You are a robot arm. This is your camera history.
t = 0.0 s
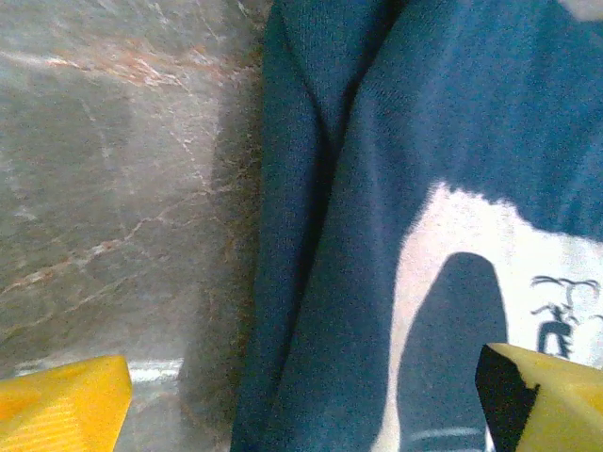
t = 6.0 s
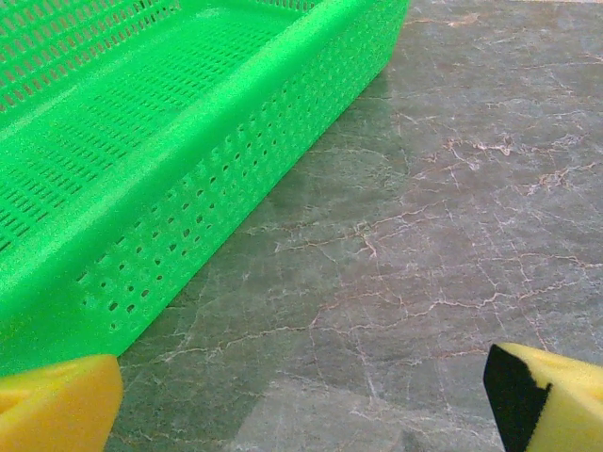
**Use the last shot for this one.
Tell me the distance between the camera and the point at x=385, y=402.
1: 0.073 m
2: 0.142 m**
2

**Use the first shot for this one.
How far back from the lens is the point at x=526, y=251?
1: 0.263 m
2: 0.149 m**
2

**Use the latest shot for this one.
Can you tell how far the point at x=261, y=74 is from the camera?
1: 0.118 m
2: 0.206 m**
1

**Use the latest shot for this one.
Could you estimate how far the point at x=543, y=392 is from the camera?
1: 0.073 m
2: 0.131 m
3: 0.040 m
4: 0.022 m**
1

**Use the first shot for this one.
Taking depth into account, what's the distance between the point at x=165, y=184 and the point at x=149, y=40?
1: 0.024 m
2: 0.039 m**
2

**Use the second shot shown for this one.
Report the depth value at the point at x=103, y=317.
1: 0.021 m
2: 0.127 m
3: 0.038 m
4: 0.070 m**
2

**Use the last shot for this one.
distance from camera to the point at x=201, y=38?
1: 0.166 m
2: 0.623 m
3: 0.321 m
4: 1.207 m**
3

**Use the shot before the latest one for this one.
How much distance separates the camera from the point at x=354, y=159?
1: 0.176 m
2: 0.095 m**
2

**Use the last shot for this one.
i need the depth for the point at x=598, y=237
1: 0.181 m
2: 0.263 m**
1

